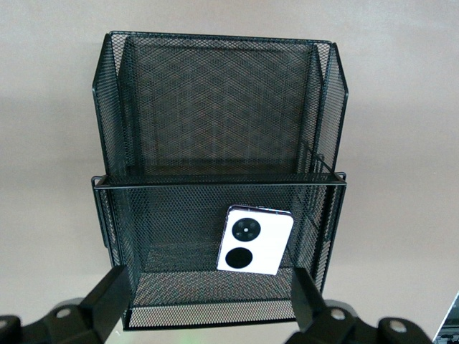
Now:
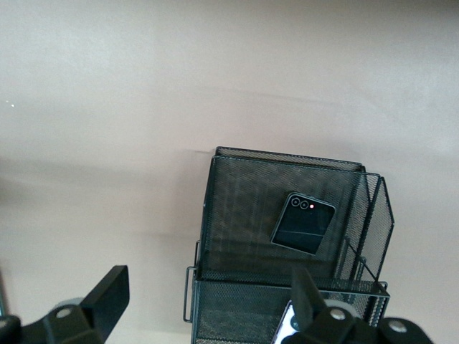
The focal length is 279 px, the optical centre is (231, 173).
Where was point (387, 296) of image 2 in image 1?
[344, 184]
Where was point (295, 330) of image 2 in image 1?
[241, 241]
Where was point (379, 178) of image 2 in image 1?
[330, 45]
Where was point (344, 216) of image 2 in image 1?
[299, 115]
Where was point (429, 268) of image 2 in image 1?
[399, 168]
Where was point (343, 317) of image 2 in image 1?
on the gripper
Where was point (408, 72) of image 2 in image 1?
out of view
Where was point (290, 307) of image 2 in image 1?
[232, 210]
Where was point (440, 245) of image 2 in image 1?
[411, 140]
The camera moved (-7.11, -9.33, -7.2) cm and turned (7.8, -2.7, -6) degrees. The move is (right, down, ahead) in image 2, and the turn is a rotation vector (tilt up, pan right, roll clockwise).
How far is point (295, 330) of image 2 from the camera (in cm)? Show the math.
In image 1: (241, 241)
Lens distortion: small
Without the rotation = (241, 241) rotated by (-7.8, 2.7, 6) degrees = (245, 284)
Disparity in x = 245 - 295 = -50 px
Pixels from centre = 245 - 231 = 14 px
Depth = (focal length * move right - pixels from centre * move ahead) / disparity = (279 * (-7.11) - 14 * (-7.2)) / (-50) = (-1983.69 - (-100.8)) / (-50) = -1882.89 / (-50) = 37.7 cm
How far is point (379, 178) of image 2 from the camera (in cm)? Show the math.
In image 1: (330, 45)
Lens distortion: small
Without the rotation = (330, 45) rotated by (-7.8, 2.7, 6) degrees = (350, 98)
Disparity in y = 98 - 178 = -80 px
Pixels from centre = 98 - 173 = -75 px
Depth = (focal length * move down - pixels from centre * move ahead) / disparity = (279 * (-9.33) - (-75) * (-7.2)) / (-80) = (-2603.07 - 540) / (-80) = -3143.07 / (-80) = 39.3 cm
